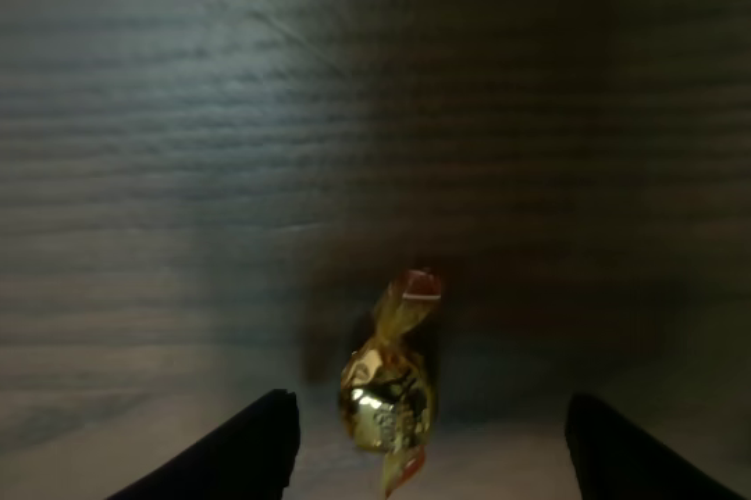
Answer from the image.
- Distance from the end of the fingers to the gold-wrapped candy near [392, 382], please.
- 0.5 in.
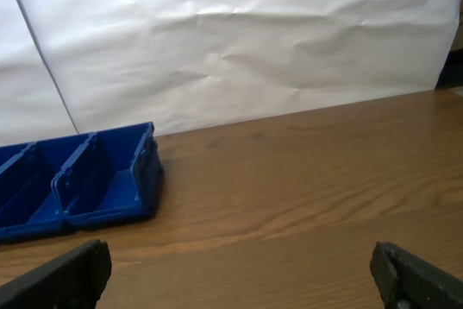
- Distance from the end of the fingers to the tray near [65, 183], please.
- 13.2 in.
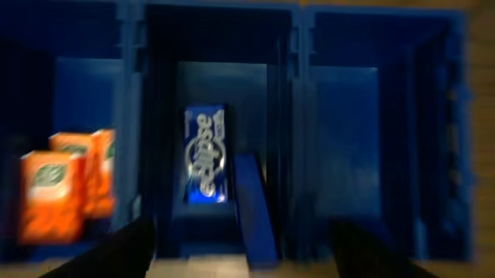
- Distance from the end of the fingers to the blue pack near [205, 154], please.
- 4.1 in.
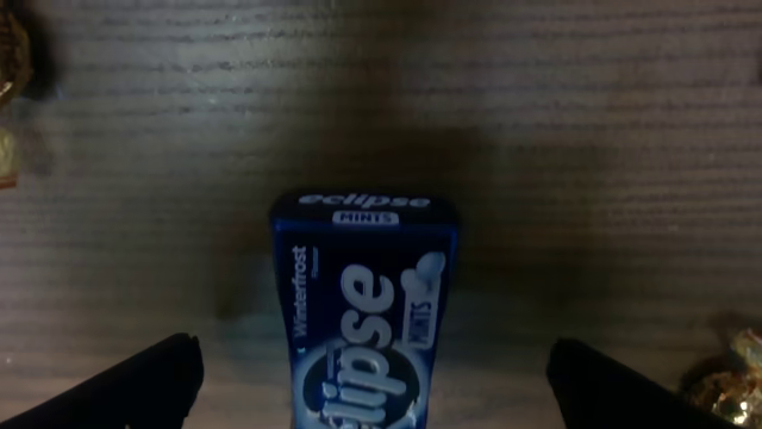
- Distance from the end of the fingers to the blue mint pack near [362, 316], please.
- 0.9 in.
